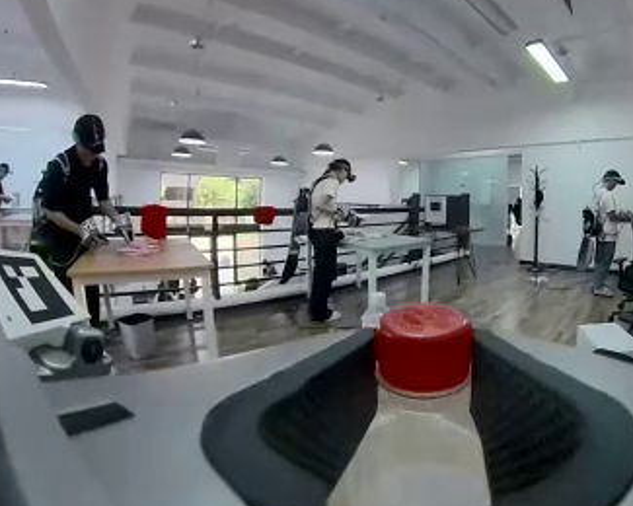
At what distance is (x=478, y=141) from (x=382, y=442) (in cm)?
560.8

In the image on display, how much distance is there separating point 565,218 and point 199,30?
6.285 meters

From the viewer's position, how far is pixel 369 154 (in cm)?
568.6

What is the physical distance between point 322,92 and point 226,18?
2.414 metres

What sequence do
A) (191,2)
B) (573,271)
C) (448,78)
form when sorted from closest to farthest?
(191,2)
(573,271)
(448,78)

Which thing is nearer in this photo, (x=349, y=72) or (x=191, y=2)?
(x=191, y=2)

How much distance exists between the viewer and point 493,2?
149.4cm

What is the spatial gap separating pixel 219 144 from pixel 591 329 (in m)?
6.741

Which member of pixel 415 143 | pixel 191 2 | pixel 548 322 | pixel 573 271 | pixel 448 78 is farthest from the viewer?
pixel 415 143

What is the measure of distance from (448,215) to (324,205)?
2.107 meters

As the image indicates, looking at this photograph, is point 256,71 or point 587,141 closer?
point 587,141

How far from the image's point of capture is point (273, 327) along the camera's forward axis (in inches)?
112.85

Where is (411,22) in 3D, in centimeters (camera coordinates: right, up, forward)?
(102.0, 292.5, 288.2)

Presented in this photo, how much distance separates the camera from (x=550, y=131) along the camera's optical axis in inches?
133.65

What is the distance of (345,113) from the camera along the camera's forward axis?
5.704m

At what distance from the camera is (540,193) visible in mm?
3658

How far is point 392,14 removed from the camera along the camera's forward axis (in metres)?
2.782

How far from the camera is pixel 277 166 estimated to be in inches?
238.54

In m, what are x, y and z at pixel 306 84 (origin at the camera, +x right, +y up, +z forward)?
(-0.357, 3.175, 5.225)

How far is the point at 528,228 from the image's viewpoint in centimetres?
399.5

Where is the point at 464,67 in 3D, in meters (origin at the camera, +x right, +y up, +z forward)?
(2.190, 2.945, 3.615)

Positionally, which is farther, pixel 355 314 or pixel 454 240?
pixel 454 240

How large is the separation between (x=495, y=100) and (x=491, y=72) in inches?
23.18
